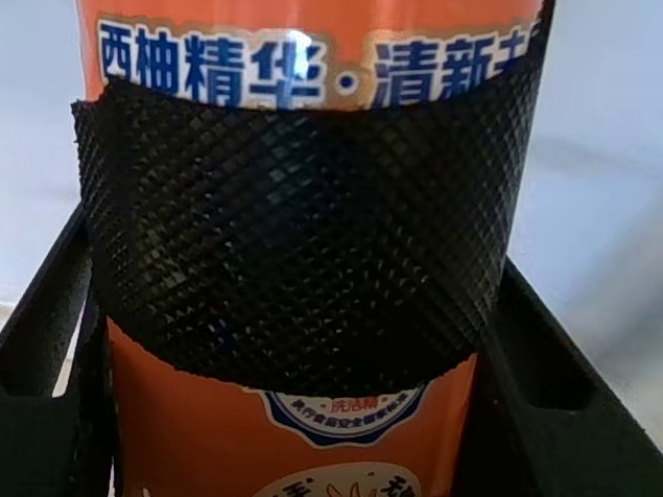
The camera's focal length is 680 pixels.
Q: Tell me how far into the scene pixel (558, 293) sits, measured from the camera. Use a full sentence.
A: From the viewpoint of this photo, pixel (558, 293) is 21.1 inches away.
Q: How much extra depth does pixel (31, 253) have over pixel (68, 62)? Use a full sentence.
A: The extra depth of pixel (31, 253) over pixel (68, 62) is 4.3 inches.
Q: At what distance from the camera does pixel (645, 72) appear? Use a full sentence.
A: The camera is separated from pixel (645, 72) by 15.5 inches.
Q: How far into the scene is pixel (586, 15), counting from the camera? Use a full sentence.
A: The distance from the camera to pixel (586, 15) comes out to 14.1 inches.
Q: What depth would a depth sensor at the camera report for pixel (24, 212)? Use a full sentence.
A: The estimated depth of pixel (24, 212) from the camera is 16.1 inches.
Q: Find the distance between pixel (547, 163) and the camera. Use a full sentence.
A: The distance from the camera to pixel (547, 163) is 17.1 inches.
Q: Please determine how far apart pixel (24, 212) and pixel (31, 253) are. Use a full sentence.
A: Going straight from pixel (24, 212) to pixel (31, 253) covers 1.6 inches.
